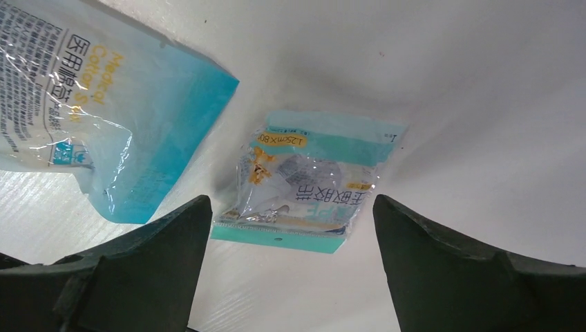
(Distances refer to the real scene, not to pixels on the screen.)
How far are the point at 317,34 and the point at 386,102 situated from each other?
0.140ft

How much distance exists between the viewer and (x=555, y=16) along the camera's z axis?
0.376ft

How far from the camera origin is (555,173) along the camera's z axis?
0.163m

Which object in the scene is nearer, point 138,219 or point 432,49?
point 432,49

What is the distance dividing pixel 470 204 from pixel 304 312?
148 millimetres

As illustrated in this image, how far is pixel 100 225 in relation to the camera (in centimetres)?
16.4

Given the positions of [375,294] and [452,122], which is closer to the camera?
[452,122]

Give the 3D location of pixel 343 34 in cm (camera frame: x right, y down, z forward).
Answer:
(1.8, -5.1, 11.3)

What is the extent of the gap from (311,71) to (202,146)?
59mm

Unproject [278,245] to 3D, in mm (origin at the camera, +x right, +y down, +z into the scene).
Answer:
(-10, 47, 177)

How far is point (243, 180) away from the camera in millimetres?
130

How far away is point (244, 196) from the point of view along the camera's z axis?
134 millimetres

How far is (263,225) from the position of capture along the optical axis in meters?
0.155

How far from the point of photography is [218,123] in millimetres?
131

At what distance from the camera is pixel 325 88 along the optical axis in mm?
126

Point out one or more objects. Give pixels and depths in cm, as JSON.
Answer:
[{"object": "small teal packet", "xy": [307, 182], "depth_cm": 13.7}]

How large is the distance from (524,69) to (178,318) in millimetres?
172

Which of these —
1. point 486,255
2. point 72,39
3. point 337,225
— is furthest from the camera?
point 337,225
